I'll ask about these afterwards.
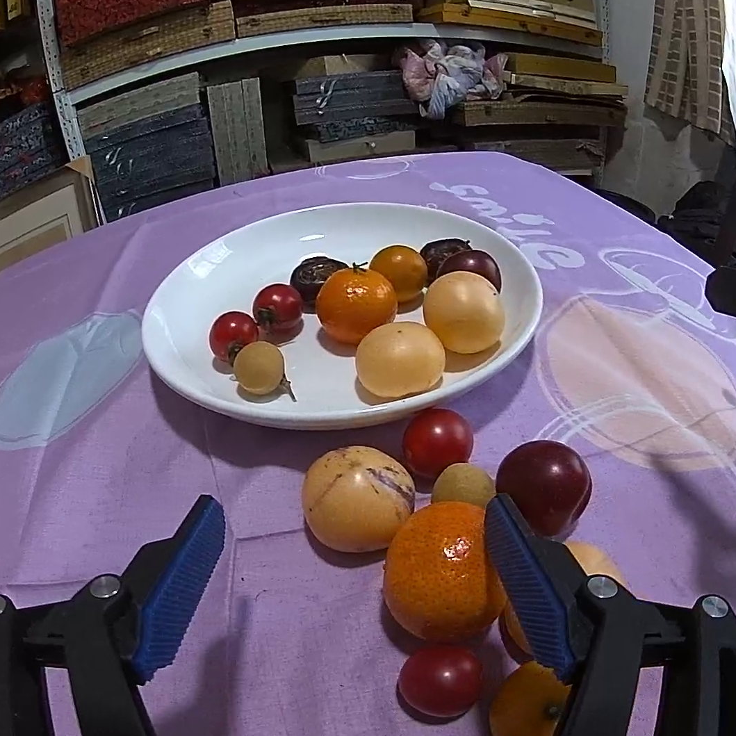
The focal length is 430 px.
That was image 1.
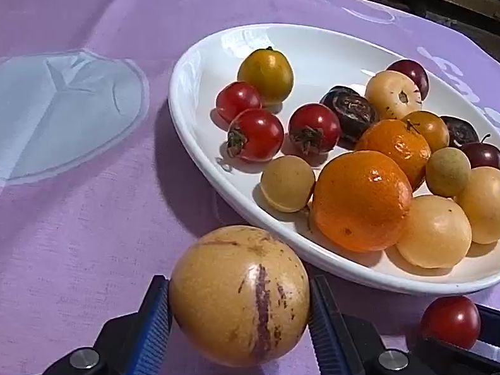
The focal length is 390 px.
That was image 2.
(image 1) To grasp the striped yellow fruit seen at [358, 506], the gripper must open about 4.4cm.
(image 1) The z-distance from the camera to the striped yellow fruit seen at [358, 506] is 15.1cm.
